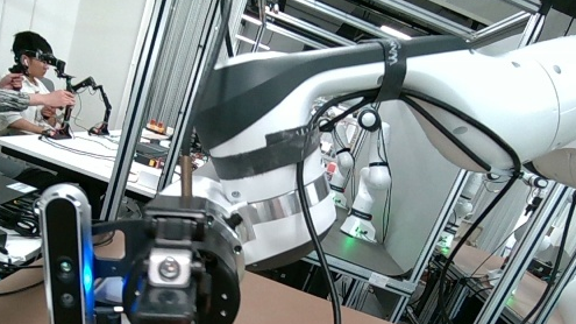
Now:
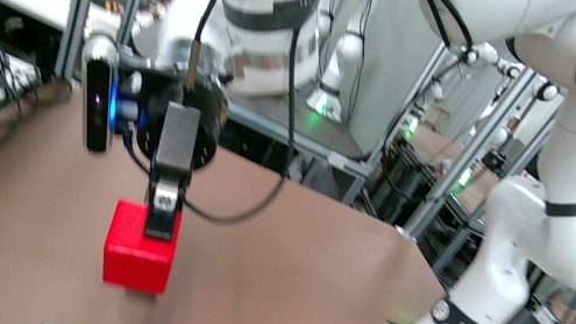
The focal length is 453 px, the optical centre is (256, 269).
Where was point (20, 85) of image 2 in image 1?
hidden
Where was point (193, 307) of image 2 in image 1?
out of view
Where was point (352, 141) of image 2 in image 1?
[390, 261]
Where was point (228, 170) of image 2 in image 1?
[270, 297]
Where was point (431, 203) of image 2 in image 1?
[487, 314]
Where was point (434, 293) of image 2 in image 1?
out of view
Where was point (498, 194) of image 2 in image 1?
[573, 293]
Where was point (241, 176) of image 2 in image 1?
[282, 302]
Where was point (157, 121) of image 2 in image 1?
moved
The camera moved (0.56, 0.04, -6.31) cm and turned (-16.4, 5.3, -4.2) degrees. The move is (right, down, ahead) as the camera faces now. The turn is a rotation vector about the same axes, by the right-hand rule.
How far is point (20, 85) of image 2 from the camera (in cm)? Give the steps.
In image 1: hidden, so can't triangulate
Depth by eye ≈ 112.0 cm
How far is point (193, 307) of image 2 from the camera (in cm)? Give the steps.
In image 1: out of view, so can't triangulate
Depth by eye ≈ 75.1 cm
